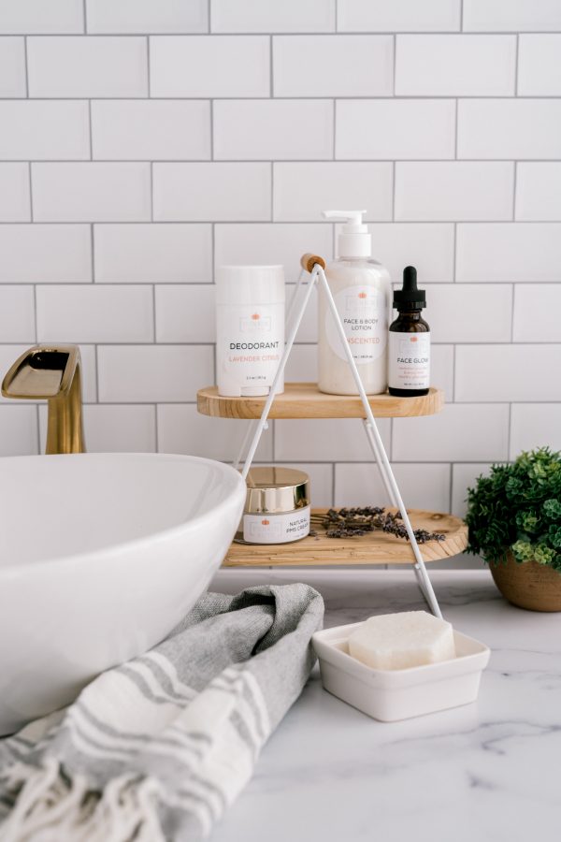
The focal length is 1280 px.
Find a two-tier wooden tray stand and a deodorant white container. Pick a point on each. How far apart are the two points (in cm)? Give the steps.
Two-tier wooden tray stand: pixel (340, 409), depth ~ 107.6 cm
Deodorant white container: pixel (249, 328), depth ~ 108.0 cm
Difference in the image plane ~ 10.3 cm
Depth difference = 108.0 - 107.6 = 0.4 cm
Total distance = sqrt(difference in the image plane**2 + depth difference**2) = sqrt(10.3**2 + 0.4**2) = 10.3 cm
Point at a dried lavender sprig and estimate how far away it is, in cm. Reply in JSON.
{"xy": [369, 524], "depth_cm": 115.7}
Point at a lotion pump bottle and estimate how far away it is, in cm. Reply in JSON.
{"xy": [353, 312], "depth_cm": 109.7}
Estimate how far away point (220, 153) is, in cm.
119.5
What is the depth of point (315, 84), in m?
1.188
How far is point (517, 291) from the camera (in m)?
1.215
